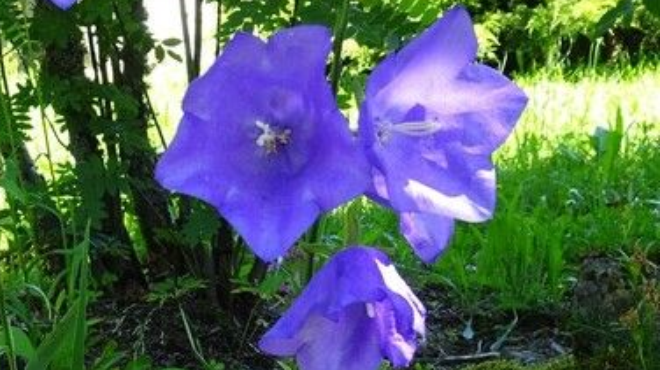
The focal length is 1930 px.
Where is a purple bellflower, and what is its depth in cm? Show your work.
Pixel: (437, 132)
Edges: (427, 262), (448, 11)
Apparent size = sqrt((448 - 427)**2 + (262 - 11)**2) = 252 px
Real size ~ 5.5 cm
Distance from the camera = focal length * real size / apparent size = 1930 * 5.5 / 252 = 42.1 cm
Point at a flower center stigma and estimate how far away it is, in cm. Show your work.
Pixel: (404, 128)
Edges: (376, 130), (439, 125)
Apparent size = sqrt((439 - 376)**2 + (130 - 125)**2) = 63 px
Real size ~ 1.4 cm
Distance from the camera = focal length * real size / apparent size = 1930 * 1.4 / 63 = 42.9 cm
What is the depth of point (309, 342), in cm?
43.2
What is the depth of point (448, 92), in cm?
42.3
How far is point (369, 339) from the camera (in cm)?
43.0
